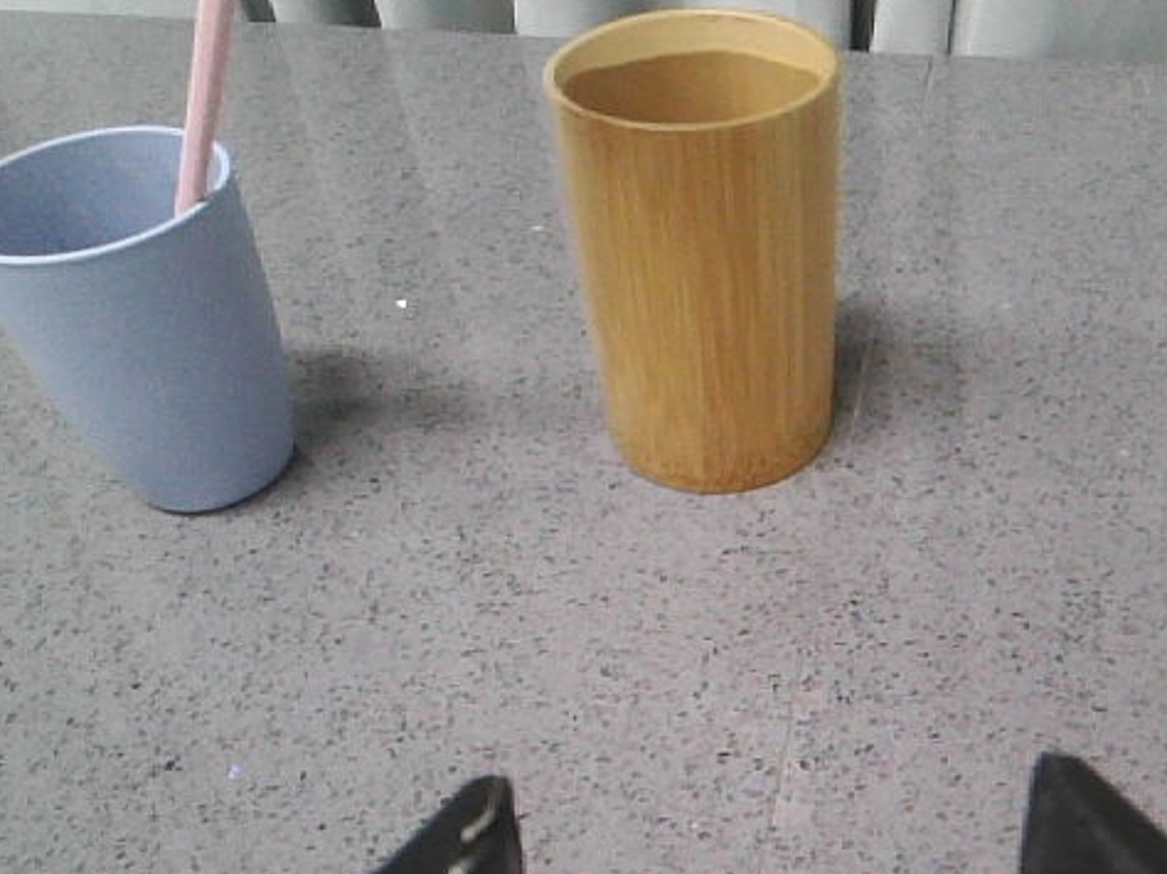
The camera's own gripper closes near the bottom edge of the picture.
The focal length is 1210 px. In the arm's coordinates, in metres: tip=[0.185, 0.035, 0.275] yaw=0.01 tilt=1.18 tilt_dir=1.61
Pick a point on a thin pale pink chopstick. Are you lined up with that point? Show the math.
Thin pale pink chopstick: at (215, 13)
Spot straight below the gripper: below the picture
Gap right in the picture: about -0.141 m
Gap up in the picture: about 0.252 m
Picture right, in the arm's axes = (cos(yaw), sin(yaw)) = (cos(0.01), sin(0.01)) = (1.000, 0.010)
Picture up, in the arm's axes = (-sin(yaw), cos(yaw)) = (-0.010, 1.000)
Move = gap right * picture right + gap up * picture up = -0.141 * (1.000, 0.010) + 0.252 * (-0.010, 1.000) = (-0.144, 0.251) m
New position = tip + move = (0.185, 0.035) + (-0.144, 0.251) = (0.041, 0.286) m
Distance to move = sqrt((-0.144)^2 + 0.251^2) = 0.289 m
Lined up (within 0.02 m)? 0.289 >= 0.02, so no
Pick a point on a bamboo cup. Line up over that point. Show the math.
Bamboo cup: at (668, 294)
Spot straight below the gripper: below the picture
Gap right in the picture: about -0.038 m
Gap up in the picture: about 0.229 m
Picture right, in the arm's axes = (cos(yaw), sin(yaw)) = (cos(0.01), sin(0.01)) = (1.000, 0.010)
Picture up, in the arm's axes = (-sin(yaw), cos(yaw)) = (-0.010, 1.000)
Move = gap right * picture right + gap up * picture up = -0.038 * (1.000, 0.010) + 0.229 * (-0.010, 1.000) = (-0.040, 0.229) m
New position = tip + move = (0.185, 0.035) + (-0.040, 0.229) = (0.145, 0.264) m
Distance to move = sqrt((-0.040)^2 + 0.229^2) = 0.232 m
Lined up before the move (within 0.02 m)? 0.232 >= 0.02, so no
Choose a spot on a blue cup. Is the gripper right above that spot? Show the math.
Blue cup: at (131, 306)
Spot straight below the gripper: below the picture
Gap right in the picture: about -0.182 m
Gap up in the picture: about 0.221 m
Picture right, in the arm's axes = (cos(yaw), sin(yaw)) = (cos(0.01), sin(0.01)) = (1.000, 0.010)
Picture up, in the arm's axes = (-sin(yaw), cos(yaw)) = (-0.010, 1.000)
Move = gap right * picture right + gap up * picture up = -0.182 * (1.000, 0.010) + 0.221 * (-0.010, 1.000) = (-0.184, 0.219) m
New position = tip + move = (0.185, 0.035) + (-0.184, 0.219) = (0.001, 0.254) m
Distance to move = sqrt((-0.184)^2 + 0.219^2) = 0.286 m
Lined up (within 0.02 m)? 0.286 >= 0.02, so no
